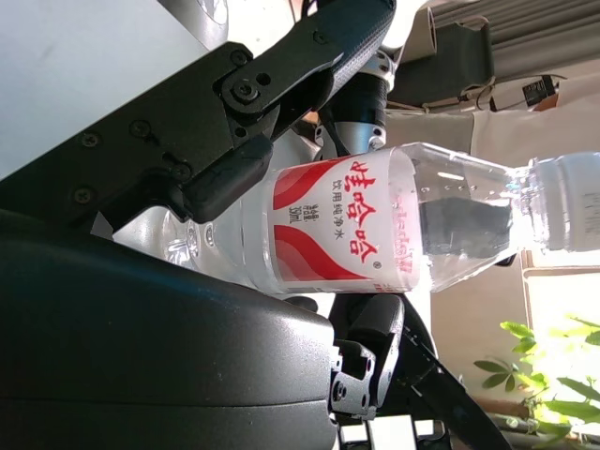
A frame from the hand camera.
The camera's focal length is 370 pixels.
Operator: For a two-finger grasp, how wide is the red-and-white label in centimetres? Roughly is fine.
Robot: 5 centimetres
Operator: Guess how far the red-and-white label is from the lens. Measure in centimetres. Roughly is fine.
Robot: 12 centimetres
